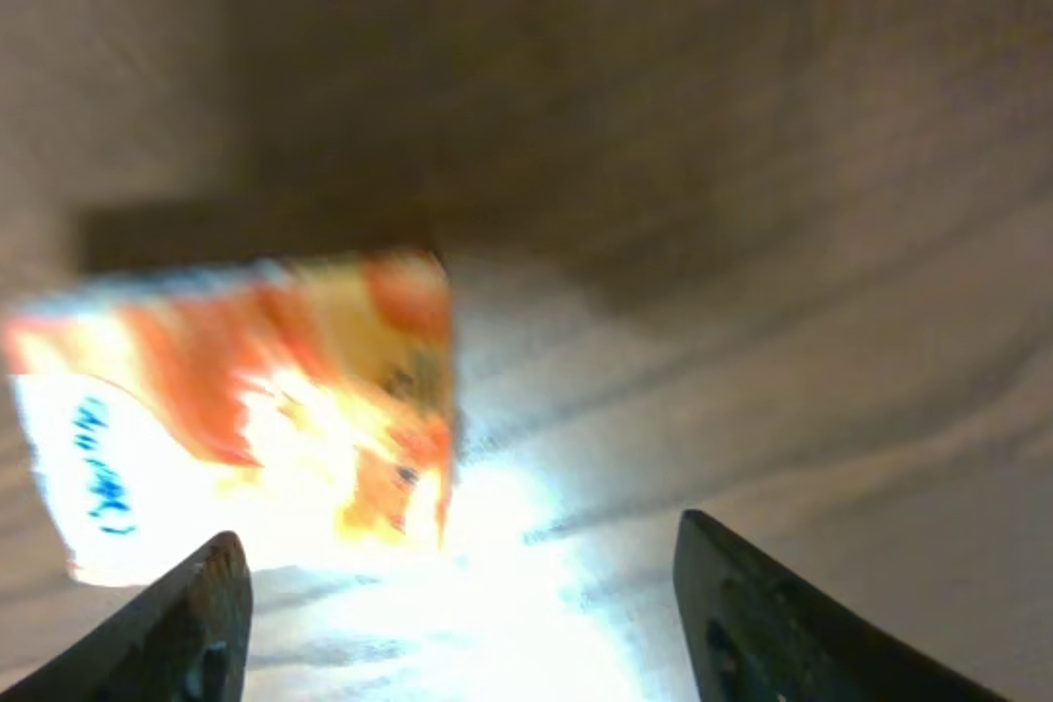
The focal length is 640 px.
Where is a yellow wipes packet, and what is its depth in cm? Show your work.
Location: (233, 390)
Edges: (29, 435), (453, 405)
Size in pixels = √((453 - 29)² + (435 - 405)²) = 425 px
True size ≈ 7.7 cm
Depth = focal length × true size / size in pixels = 640 × 7.7 / 425 = 11.6 cm
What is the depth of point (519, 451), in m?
0.136
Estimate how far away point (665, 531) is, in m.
0.142
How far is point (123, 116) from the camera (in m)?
0.116
